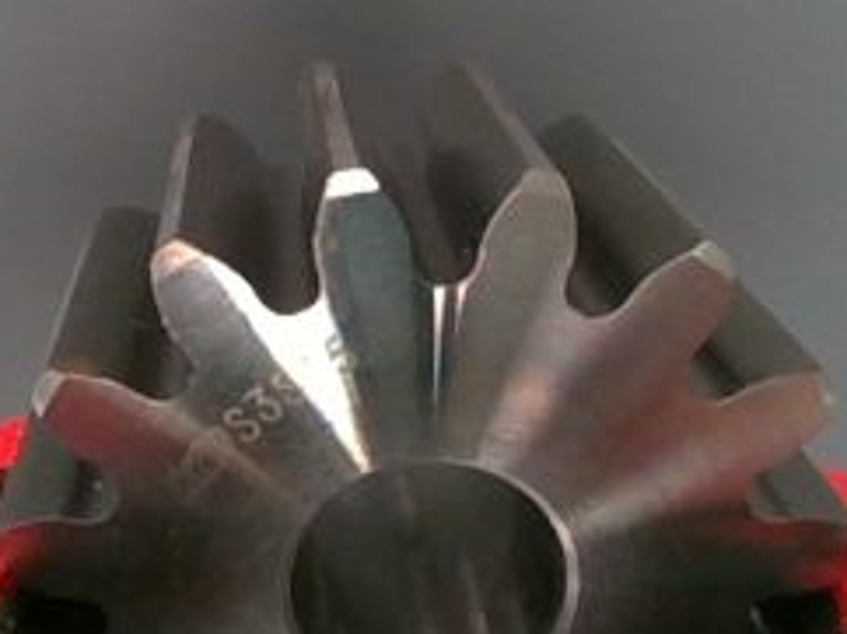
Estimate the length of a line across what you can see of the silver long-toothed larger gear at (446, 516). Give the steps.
Real size ≈ 4.4 cm
Edges: (45, 379), (770, 627)
Apparent size = √((770 - 45)² + (627 - 379)²) = 766 px
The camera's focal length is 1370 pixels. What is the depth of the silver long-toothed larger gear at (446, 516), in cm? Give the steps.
Depth = focal length × real size / apparent size = 1370 × 4.4 / 766 = 7.9 cm
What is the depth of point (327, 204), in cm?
7.2
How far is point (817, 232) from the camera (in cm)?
20.8
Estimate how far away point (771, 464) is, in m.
0.075
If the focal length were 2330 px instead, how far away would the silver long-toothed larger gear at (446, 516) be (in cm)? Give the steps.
Depth = focal length × real size / apparent size = 2330 × 4.4 / 766 = 13.4 cm
